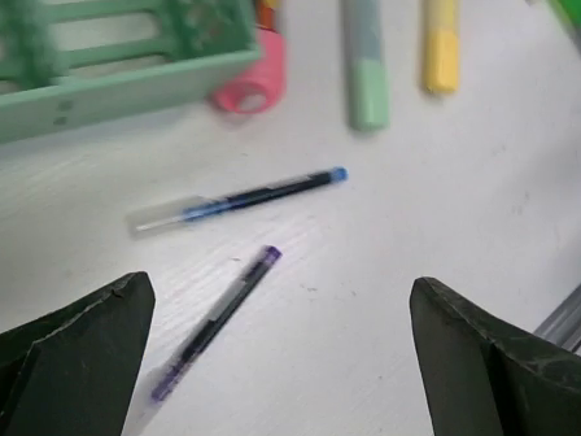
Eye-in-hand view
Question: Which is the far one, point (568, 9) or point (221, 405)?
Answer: point (568, 9)

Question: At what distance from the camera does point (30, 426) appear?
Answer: 88 mm

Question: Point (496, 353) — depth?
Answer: 87 mm

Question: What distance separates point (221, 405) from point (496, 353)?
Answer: 246 mm

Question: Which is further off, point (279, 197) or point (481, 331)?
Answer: point (279, 197)

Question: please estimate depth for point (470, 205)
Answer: 392 mm

